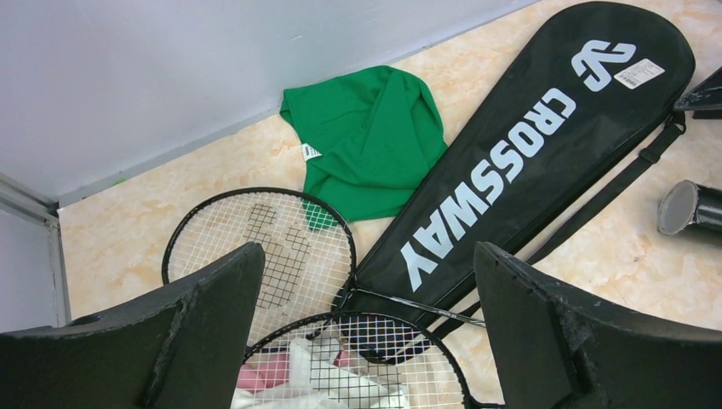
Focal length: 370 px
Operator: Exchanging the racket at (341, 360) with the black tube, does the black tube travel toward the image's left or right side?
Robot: left
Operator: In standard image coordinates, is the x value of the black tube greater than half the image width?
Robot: yes
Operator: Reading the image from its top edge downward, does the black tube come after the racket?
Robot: no
